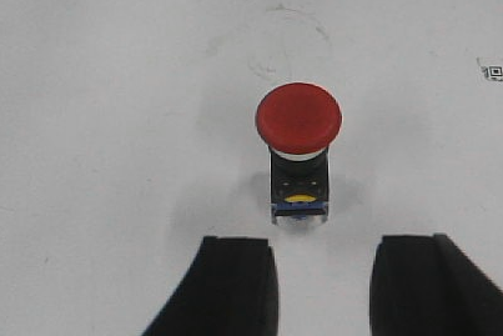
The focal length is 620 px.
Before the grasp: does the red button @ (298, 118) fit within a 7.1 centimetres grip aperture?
Yep.
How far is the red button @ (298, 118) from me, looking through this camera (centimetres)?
27.2 centimetres.
